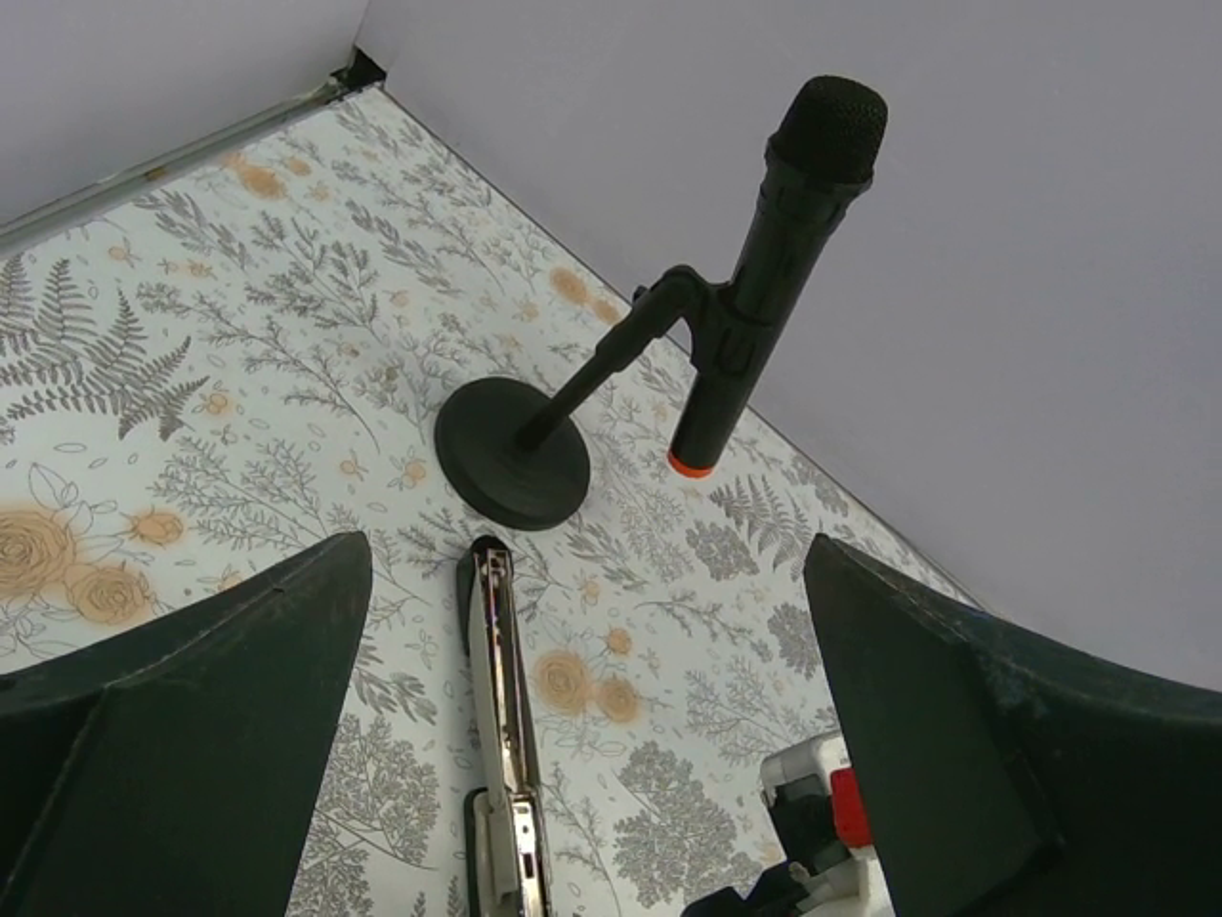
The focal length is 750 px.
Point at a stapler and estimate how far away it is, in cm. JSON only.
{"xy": [506, 841], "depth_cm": 35.4}
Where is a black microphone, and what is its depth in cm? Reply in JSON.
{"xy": [821, 153], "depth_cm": 31.7}
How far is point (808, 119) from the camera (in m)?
0.32
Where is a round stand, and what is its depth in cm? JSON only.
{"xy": [527, 491], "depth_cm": 49.0}
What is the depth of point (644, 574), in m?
0.53
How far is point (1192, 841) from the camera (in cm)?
5.7
